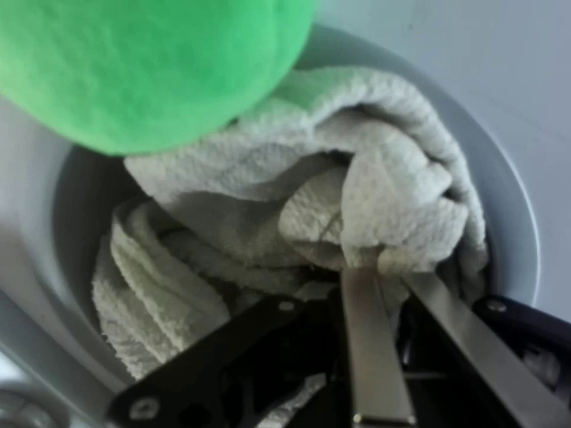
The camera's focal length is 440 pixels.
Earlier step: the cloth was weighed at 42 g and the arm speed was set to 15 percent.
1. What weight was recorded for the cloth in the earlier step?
42 g
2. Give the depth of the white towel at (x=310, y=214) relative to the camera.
Looks like 11.3 centimetres.
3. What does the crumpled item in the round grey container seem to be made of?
It seems to be made of soft terry cloth.
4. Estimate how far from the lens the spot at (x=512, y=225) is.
Somewhere near 11.6 centimetres.
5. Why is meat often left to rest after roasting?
Resting helps the meat keep its juices when it is cut.
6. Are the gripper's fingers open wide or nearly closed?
The gripper's fingers are nearly closed.
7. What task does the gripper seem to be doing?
Handling a towel in a container
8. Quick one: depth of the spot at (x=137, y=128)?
The depth is 6.4 centimetres.
